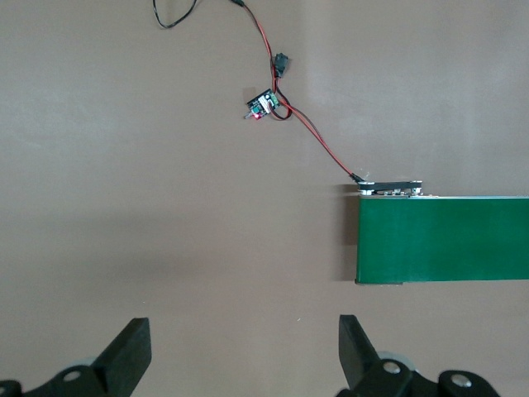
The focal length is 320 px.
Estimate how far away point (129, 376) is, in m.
0.127
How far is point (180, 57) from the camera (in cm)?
55.7
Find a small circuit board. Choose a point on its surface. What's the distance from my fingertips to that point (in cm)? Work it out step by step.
Where the fingertips would meet: at (247, 323), depth ≈ 16.4 cm
Small circuit board: at (265, 102), depth ≈ 56.4 cm
Ahead = object depth - fingertip depth = 56.4 - 16.4 = 40.0 cm
Right of the fingertips ≈ 0.8 cm
Down from the fingertips ≈ -23.7 cm
Distance = √(ahead² + right² + down²) = √(40.0² + 0.8² + (-23.7)²) = 46.5 cm
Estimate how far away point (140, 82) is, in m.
0.560
